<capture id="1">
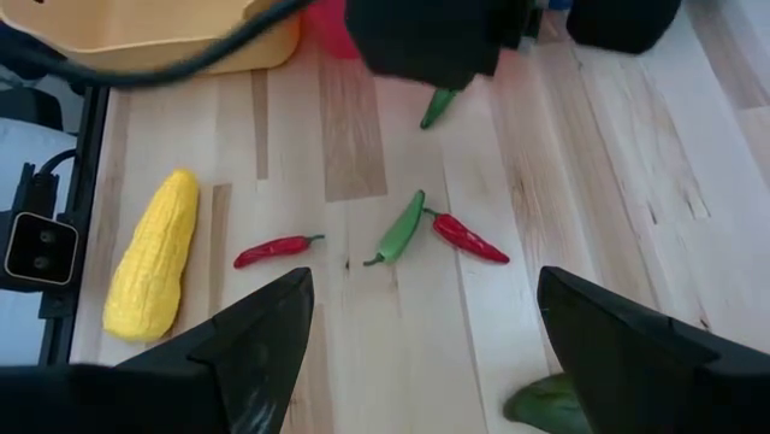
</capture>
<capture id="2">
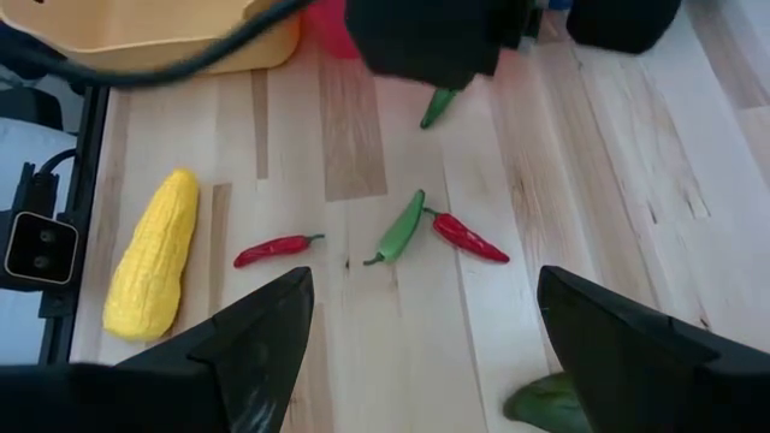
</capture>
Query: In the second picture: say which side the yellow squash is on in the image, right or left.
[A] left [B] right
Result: [A]
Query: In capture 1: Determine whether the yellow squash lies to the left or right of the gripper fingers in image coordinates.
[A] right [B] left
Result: [B]
